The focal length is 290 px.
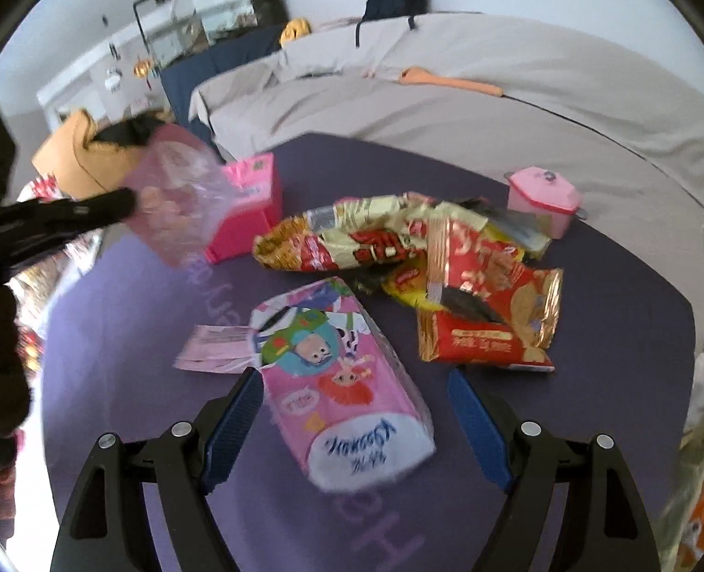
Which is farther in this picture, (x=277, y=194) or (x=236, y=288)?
(x=277, y=194)

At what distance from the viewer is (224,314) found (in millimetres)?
190

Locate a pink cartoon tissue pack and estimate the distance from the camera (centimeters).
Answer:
[340, 378], 13.2 centimeters

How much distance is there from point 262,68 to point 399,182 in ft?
6.019

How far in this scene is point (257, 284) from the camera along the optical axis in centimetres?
20.6

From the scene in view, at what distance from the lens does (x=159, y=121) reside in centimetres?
140.6

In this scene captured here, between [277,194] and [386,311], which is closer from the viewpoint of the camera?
[386,311]

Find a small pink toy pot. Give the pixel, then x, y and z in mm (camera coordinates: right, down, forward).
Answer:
[543, 200], at (149, -68, 181)

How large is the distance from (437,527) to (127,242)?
44.7 centimetres

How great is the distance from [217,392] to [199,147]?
14.7 cm

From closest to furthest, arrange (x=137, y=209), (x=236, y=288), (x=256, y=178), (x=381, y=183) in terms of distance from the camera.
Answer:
1. (x=137, y=209)
2. (x=236, y=288)
3. (x=256, y=178)
4. (x=381, y=183)

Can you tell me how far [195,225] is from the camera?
0.151m

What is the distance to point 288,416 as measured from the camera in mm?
116

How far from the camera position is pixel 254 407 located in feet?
0.322

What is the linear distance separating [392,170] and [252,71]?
1789 millimetres

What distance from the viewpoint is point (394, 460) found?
104 mm

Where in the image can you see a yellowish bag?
(692,511)

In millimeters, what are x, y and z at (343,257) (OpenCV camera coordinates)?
(-5, -16, 163)

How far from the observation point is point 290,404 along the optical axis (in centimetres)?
12.1

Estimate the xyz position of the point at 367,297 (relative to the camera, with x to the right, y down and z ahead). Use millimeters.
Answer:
(10, 7, 182)

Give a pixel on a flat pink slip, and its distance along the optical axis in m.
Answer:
[210, 349], 0.158 m
